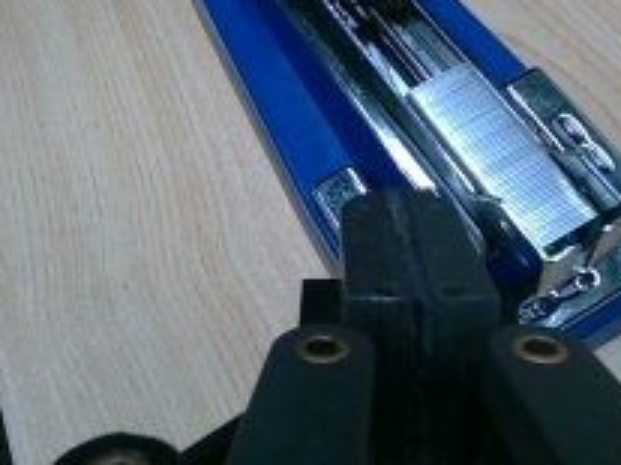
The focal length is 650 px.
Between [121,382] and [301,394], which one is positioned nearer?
[301,394]

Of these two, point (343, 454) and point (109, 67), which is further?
point (109, 67)

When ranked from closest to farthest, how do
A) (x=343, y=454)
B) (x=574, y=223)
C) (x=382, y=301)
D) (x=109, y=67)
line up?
(x=343, y=454), (x=382, y=301), (x=574, y=223), (x=109, y=67)

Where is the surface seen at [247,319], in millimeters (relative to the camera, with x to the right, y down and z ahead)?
(-12, 17, 134)

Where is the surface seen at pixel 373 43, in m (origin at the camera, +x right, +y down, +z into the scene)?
(0.012, -0.036, 0.123)

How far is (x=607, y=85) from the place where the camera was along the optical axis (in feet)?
0.471

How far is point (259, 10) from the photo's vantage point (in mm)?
152

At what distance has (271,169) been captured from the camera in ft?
0.484

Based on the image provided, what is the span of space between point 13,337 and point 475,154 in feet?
0.332

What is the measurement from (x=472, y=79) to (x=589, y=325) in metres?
0.049

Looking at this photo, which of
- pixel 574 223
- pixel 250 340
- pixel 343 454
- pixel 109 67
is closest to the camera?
pixel 343 454

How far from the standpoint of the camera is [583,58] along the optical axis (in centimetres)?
14.8

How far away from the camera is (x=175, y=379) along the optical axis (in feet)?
0.429

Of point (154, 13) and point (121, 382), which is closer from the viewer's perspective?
point (121, 382)

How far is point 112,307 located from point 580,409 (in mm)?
103

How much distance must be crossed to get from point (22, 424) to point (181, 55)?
9.3 cm

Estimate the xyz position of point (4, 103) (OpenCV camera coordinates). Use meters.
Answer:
(-0.078, -0.033, 0.168)

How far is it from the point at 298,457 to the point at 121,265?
0.097m

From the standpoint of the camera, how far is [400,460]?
3.18 inches

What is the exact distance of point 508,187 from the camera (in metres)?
0.108

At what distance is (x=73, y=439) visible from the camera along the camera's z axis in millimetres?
129

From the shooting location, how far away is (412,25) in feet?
0.406

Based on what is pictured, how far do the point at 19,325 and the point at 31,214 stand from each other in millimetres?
27
